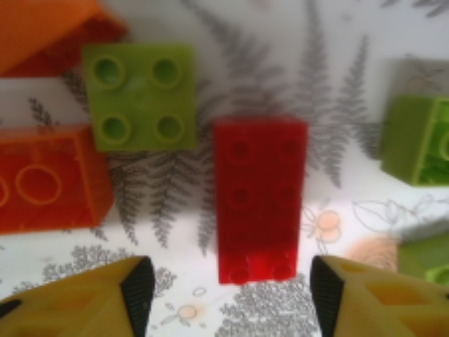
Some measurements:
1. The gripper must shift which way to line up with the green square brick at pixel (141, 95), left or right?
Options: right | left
left
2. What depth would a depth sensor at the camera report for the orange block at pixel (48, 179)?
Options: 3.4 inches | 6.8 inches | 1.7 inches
3.4 inches
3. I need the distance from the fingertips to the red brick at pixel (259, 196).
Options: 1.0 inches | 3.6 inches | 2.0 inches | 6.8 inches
1.0 inches
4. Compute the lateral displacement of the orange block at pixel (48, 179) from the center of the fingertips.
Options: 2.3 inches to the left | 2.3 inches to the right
2.3 inches to the left
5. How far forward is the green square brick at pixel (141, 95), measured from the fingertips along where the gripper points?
0.5 inches.
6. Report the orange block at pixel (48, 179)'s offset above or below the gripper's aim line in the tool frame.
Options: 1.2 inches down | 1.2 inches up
1.2 inches up
